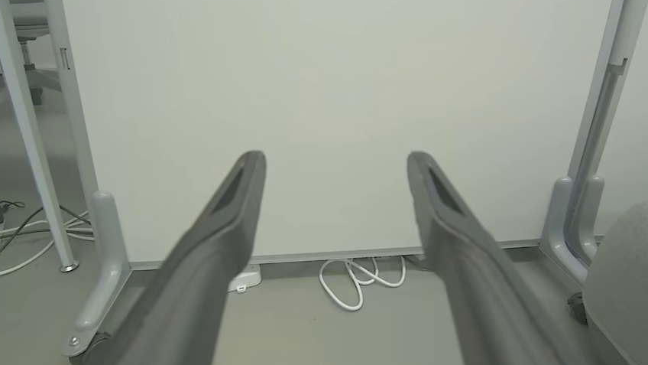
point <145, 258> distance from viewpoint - 81.3 cm
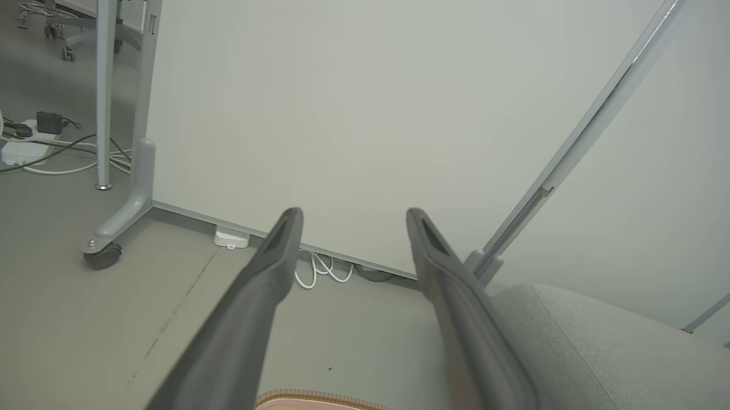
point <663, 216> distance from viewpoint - 84.2 cm
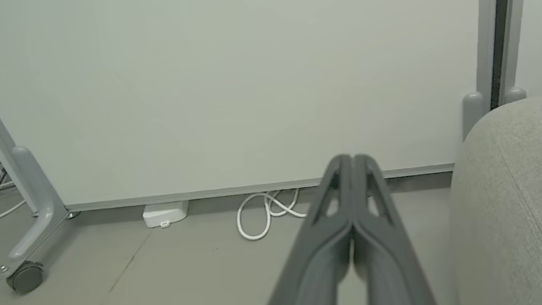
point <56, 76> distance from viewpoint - 82.5 cm
